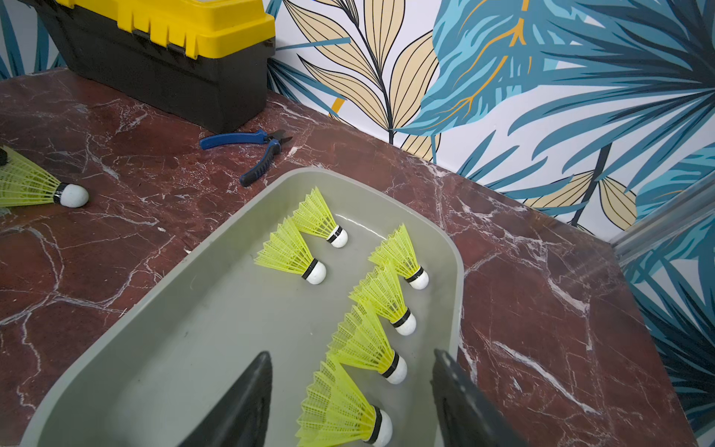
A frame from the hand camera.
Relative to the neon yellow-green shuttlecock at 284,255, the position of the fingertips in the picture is lower.
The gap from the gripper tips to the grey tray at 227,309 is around 8.9 in.
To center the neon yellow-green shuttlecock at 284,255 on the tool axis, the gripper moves 3.1 in left and 2.8 in down.
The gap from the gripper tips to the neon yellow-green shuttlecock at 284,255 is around 8.0 in.
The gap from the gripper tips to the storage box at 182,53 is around 16.7 in.
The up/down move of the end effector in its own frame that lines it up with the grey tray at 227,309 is 4.5 in down.
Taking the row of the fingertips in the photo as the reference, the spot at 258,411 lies below it.
